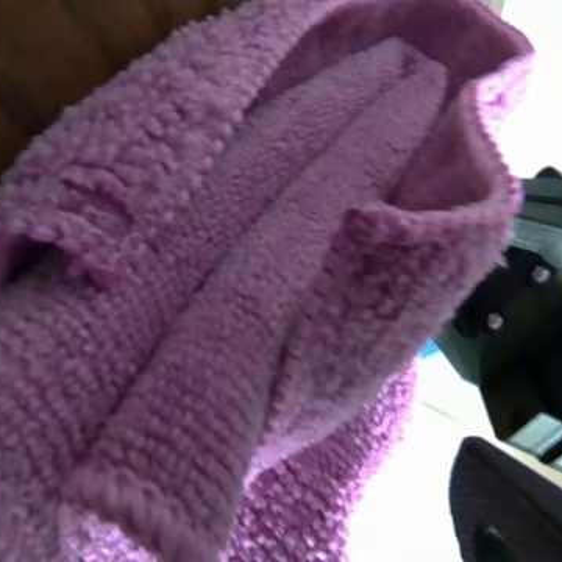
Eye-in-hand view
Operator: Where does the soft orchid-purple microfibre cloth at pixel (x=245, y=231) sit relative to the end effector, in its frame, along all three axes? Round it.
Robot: 0 cm to the left, 4 cm up and 0 cm forward in the hand's frame.
